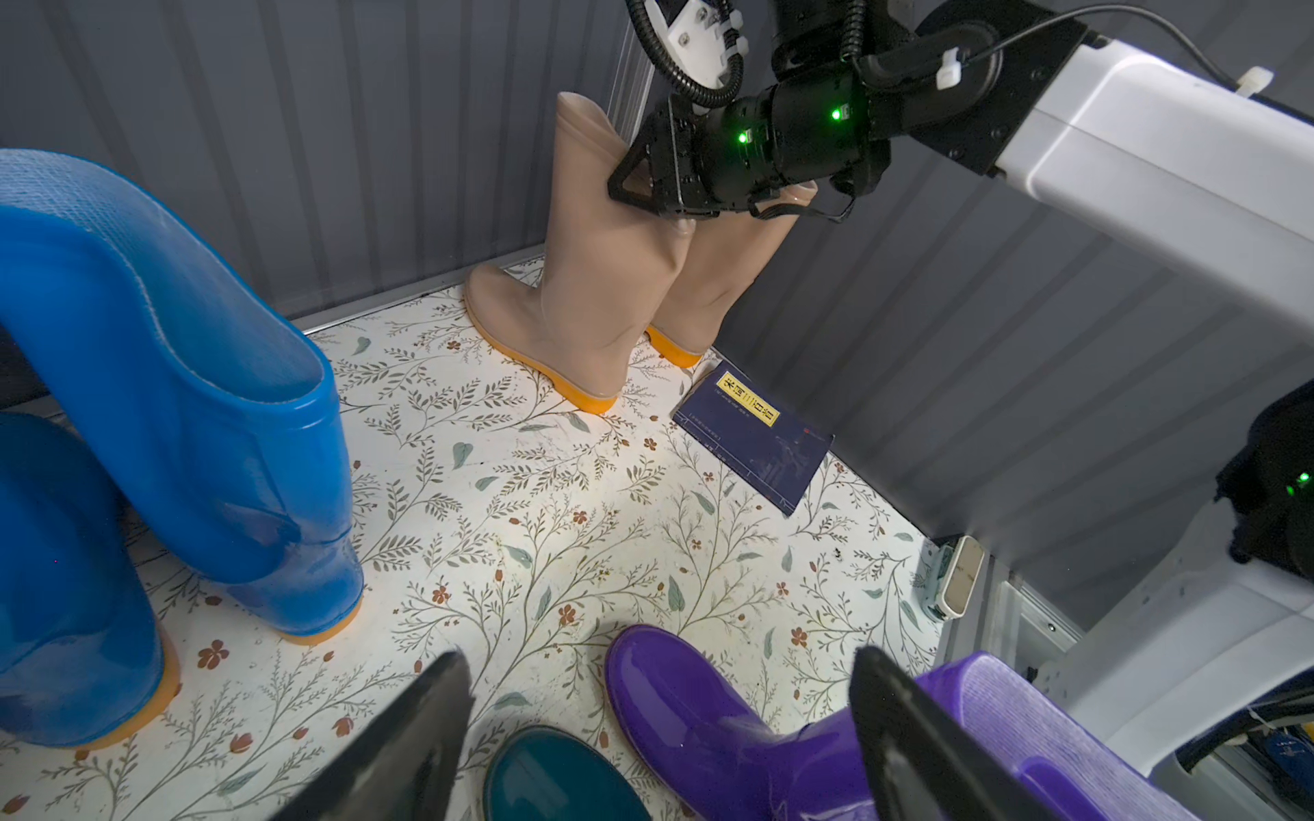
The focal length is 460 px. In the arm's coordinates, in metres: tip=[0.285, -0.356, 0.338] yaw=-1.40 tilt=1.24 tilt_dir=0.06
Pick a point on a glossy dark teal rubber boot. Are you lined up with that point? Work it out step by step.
Glossy dark teal rubber boot: at (549, 779)
Spot straight below the gripper: (508, 810)
Offset right in the picture ≈ 0.019 m
Offset up in the picture ≈ 0.012 m
Picture right, in the arm's axes = (cos(yaw), sin(yaw)) = (cos(-1.40), sin(-1.40)) = (0.170, -0.985)
Picture up, in the arm's axes = (-sin(yaw), cos(yaw)) = (0.985, 0.170)
Move = offset right × picture right + offset up × picture up = 0.019 × (0.170, -0.985) + 0.012 × (0.985, 0.170) = (0.015, -0.017) m
Goal = tip + move = (0.285, -0.356) + (0.015, -0.017) = (0.300, -0.373) m
Length of the move = √(0.015² + (-0.017)²) = 0.023 m
Lined up (within 0.02 m)? 0.023 ≥ 0.02, so no
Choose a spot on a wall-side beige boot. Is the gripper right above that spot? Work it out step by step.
Wall-side beige boot: at (568, 326)
Spot straight below the gripper: (508, 810)
Offset right in the picture ≈ -0.026 m, after correcting for the viewing angle (in raw pixels, the point is right of the landing spot)
Offset up in the picture ≈ 0.360 m
Picture right, in the arm's axes = (cos(yaw), sin(yaw)) = (cos(-1.40), sin(-1.40)) = (0.170, -0.985)
Picture up, in the arm's axes = (-sin(yaw), cos(yaw)) = (0.985, 0.170)
Move = offset right × picture right + offset up × picture up = -0.026 × (0.170, -0.985) + 0.360 × (0.985, 0.170) = (0.350, 0.087) m
Goal = tip + move = (0.285, -0.356) + (0.350, 0.087) = (0.635, -0.269) m
Length of the move = √(0.350² + 0.087²) = 0.361 m
Lined up (within 0.02 m)? 0.361 ≥ 0.02, so no
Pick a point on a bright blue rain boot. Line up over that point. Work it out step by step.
Bright blue rain boot: at (194, 388)
Spot straight below the gripper: (508, 810)
Offset right in the picture ≈ -0.144 m
Offset up in the picture ≈ 0.081 m
Picture right, in the arm's axes = (cos(yaw), sin(yaw)) = (cos(-1.40), sin(-1.40)) = (0.170, -0.985)
Picture up, in the arm's axes = (-sin(yaw), cos(yaw)) = (0.985, 0.170)
Move = offset right × picture right + offset up × picture up = -0.144 × (0.170, -0.985) + 0.081 × (0.985, 0.170) = (0.055, 0.156) m
Goal = tip + move = (0.285, -0.356) + (0.055, 0.156) = (0.340, -0.200) m
Length of the move = √(0.055² + 0.156²) = 0.165 m
Lined up to begin with (within 0.02 m)? 0.165 ≥ 0.02, so no
